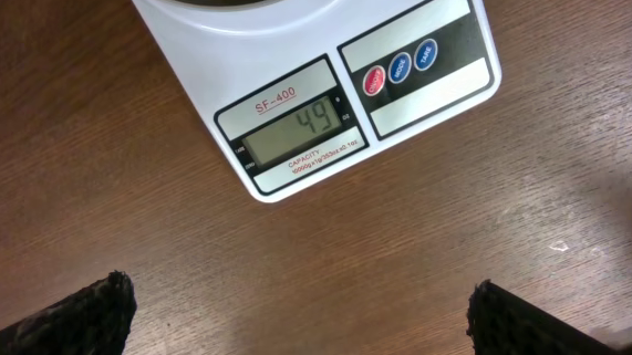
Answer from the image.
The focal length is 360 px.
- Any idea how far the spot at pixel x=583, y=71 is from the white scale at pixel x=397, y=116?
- Approximately 0.112 m.
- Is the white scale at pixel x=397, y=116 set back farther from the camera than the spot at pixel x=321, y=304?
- No.
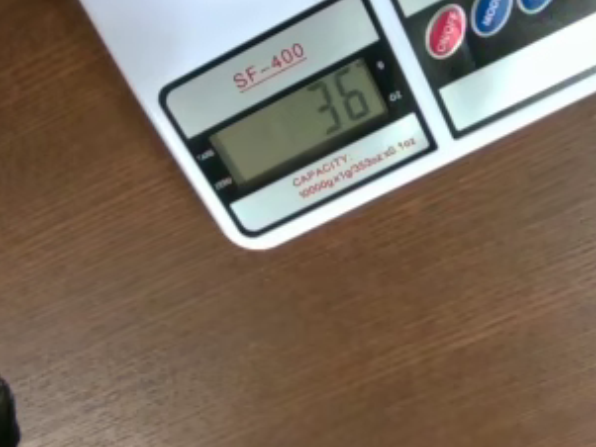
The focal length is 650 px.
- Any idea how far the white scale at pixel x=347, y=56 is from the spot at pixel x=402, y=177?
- Approximately 0.042 m.
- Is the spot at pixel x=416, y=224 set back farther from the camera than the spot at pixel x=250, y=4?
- Yes.
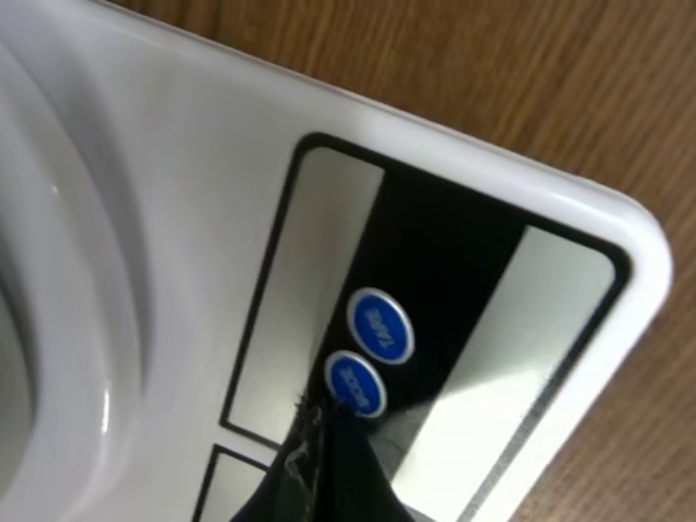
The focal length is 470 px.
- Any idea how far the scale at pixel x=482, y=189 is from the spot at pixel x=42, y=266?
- Approximately 0.081 m.
